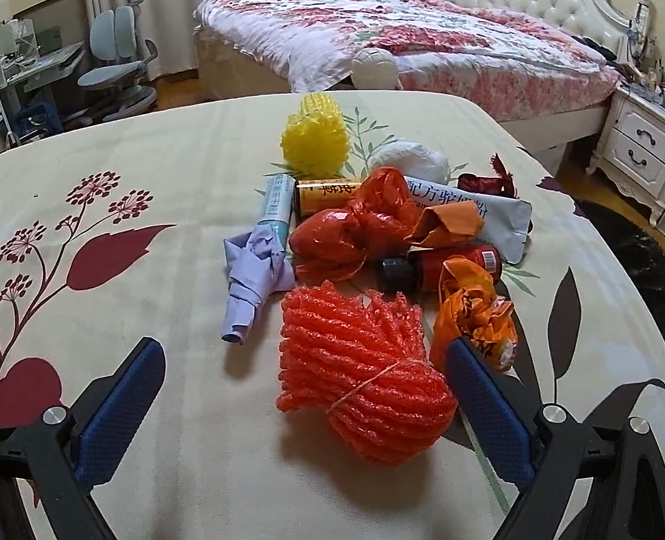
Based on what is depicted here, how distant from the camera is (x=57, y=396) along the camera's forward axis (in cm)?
13.5

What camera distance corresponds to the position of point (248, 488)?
12.2 centimetres

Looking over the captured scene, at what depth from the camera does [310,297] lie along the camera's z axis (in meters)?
0.132

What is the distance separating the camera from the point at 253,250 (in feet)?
0.601

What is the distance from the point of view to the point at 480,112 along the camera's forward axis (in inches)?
15.53

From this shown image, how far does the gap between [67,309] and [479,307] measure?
9.09 inches

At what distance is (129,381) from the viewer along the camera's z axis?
8.6 centimetres

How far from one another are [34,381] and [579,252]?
37.9 centimetres

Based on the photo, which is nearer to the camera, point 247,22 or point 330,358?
point 330,358

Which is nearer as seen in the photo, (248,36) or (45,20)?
(248,36)

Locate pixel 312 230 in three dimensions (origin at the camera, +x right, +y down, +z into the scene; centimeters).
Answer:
(-1.1, -2.1, 18.4)

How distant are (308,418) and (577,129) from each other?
5.705 feet

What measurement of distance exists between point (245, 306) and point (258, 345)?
0.076ft

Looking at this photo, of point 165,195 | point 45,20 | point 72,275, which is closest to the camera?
point 72,275

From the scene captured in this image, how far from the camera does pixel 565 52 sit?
106.4 cm

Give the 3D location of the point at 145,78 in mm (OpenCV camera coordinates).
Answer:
(-1468, -1506, 2192)

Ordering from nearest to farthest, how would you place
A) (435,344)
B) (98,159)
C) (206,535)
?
(206,535), (435,344), (98,159)

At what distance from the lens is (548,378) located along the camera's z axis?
6.21 inches

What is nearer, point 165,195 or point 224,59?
point 165,195

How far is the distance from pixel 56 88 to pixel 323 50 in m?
2.486

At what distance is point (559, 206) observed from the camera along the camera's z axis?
0.873ft

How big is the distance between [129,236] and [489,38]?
3.809ft

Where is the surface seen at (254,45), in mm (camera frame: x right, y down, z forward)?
(-223, -667, 874)
